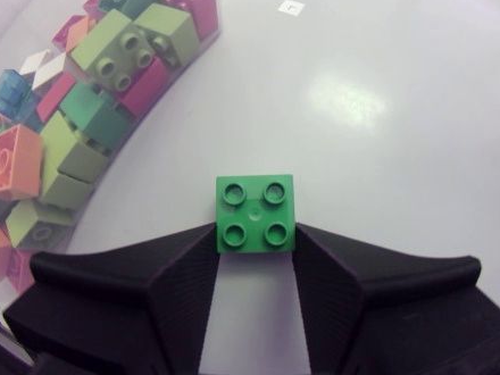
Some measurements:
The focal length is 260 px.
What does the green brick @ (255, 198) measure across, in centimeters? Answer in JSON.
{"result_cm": 3.1}

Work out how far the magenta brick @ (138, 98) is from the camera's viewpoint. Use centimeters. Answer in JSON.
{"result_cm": 12.4}

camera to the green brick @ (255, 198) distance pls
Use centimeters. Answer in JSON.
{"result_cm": 10.4}

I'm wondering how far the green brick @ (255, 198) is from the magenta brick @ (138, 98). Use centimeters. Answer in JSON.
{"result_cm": 8.1}

